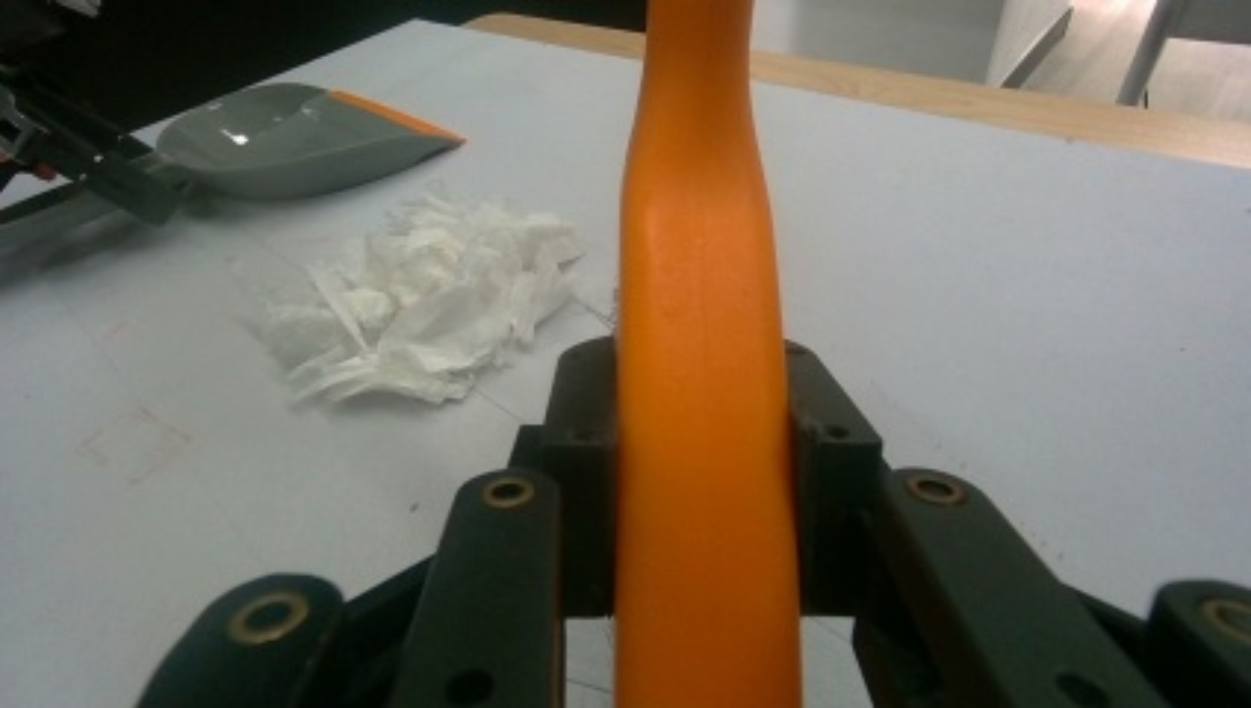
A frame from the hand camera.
<question>For the white tissue paper at (x=420, y=317) and the orange plastic brush handle, whose distance to the camera is larger? Tell me briefly.</question>
<answer>The farther one is the white tissue paper.</answer>
<question>Could you tell me how far apart the orange plastic brush handle at (x=706, y=494) and the white tissue paper at (x=420, y=317) really are? No need to be exact. Tell me briefly.</question>
<answer>Approximately 203 millimetres.</answer>
<question>Along its longest axis, how long is the white tissue paper at (x=420, y=317)? No need to be exact. Tell me briefly.</question>
<answer>About 132 millimetres, I think.</answer>
